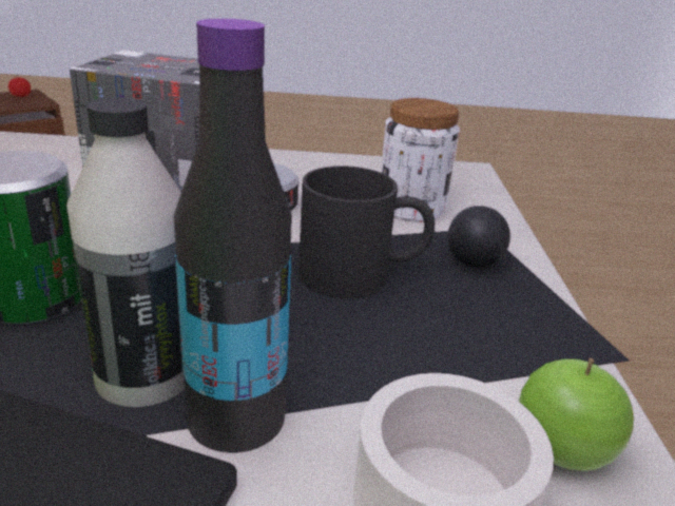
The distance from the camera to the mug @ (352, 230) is 48.0 cm.
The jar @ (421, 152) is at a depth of 61.0 cm.
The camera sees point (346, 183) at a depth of 54.2 cm.
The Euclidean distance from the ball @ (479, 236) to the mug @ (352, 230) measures 12.6 cm.
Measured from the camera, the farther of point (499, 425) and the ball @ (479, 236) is the ball @ (479, 236).
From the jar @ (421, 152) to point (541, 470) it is 37.3 cm.
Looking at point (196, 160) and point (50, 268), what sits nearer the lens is point (196, 160).
